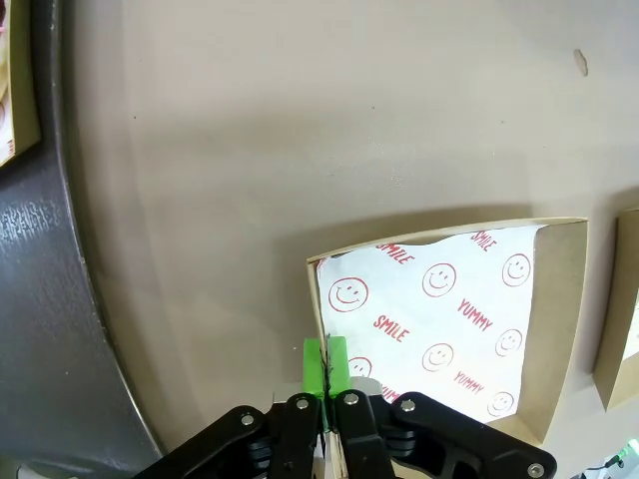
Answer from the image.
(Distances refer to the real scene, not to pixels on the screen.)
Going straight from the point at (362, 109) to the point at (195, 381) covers 158 mm.
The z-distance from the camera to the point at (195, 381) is 175 mm.
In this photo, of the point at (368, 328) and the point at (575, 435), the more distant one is the point at (575, 435).
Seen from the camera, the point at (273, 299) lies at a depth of 165 mm.
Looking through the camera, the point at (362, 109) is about 146 mm away.
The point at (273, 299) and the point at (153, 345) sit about 69 mm from each other.
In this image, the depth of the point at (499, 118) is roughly 150 mm.
